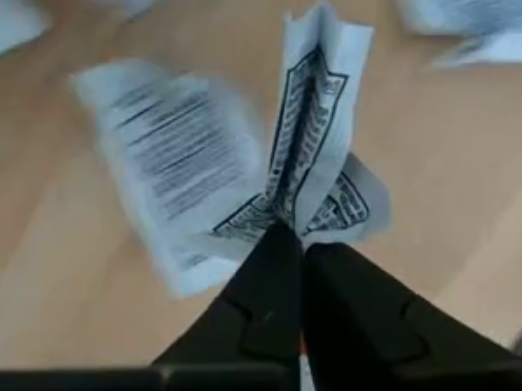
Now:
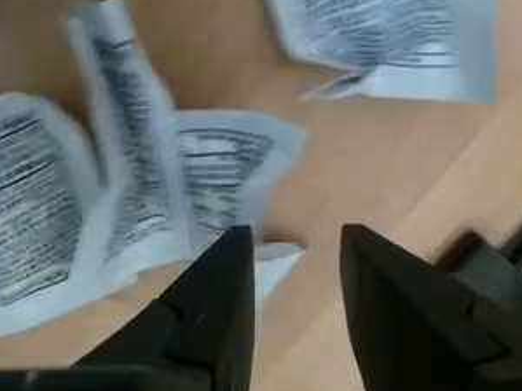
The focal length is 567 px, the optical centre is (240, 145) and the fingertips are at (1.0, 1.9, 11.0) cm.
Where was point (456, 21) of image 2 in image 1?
out of view
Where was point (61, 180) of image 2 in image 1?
[231, 151]
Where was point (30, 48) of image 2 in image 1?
[206, 34]
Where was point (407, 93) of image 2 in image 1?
out of view
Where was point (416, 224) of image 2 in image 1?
out of view
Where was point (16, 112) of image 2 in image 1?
[193, 92]
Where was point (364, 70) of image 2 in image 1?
[486, 37]
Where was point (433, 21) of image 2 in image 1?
out of view
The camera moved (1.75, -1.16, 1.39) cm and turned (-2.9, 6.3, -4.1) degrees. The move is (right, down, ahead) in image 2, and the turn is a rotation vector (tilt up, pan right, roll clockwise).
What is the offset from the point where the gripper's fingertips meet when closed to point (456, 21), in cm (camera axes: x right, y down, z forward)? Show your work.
Same point in image 1: out of view, so can't triangulate
Estimated depth ≈ 11.3 cm
Right of the camera = (x - centre x) · depth / focal length = (456 - 240) · 11.3 / 567 = 4.3 cm
Down from the camera = (y - centre y) · depth / focal length = (21 - 145) · 11.3 / 567 = -2.5 cm
Offset = (right, down, depth) - fingertips = (4.3, -2.5, 11.3) - (1.0, 1.9, 11.0) = (3.3, -4.4, 0.3) cm
Is that point where the fingertips would close? no
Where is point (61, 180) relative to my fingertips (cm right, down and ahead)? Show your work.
Same point in image 1: (231, 151)
Lens distortion: small
Corrected for the turn = (231, 151) rotated by (2.9, -6.3, 4.1) degrees = (169, 119)
Disparity in x = 169 - 61 = 108 px
Pixels from centre = 169 - 240 = -71 px
Depth = (focal length · move right - pixels from centre · move ahead) / disparity = (567 · 1.75 - (-71) · 1.39) / 108 = (992.25 - (-98.69)) / 108 = 1090.94 / 108 = 10.1 cm
Right of the camera = (x - centre x) · depth / focal length = (61 - 240) · 10.1 / 567 = -3.2 cm
Down from the camera = (y - centre y) · depth / focal length = (180 - 145) · 10.1 / 567 = 0.6 cm
Offset = (right, down, depth) - fingertips = (-3.2, 0.6, 10.1) - (1.0, 1.9, 11.0) = (-4.2, -1.3, -0.9) cm
Is that point where the fingertips would close? maybe
